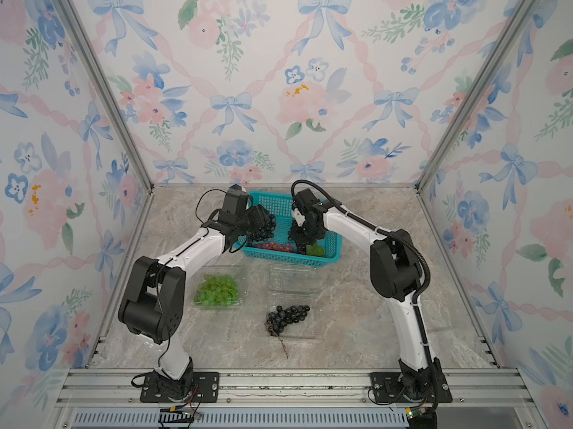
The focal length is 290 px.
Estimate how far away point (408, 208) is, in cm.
115.8
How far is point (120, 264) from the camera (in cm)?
104.6
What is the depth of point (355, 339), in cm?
84.2
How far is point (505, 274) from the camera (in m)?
0.825
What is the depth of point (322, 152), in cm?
114.3
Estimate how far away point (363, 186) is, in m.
1.246
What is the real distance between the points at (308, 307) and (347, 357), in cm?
16.9
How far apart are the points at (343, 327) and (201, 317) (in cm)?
43.4
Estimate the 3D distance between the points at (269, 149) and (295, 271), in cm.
48.2
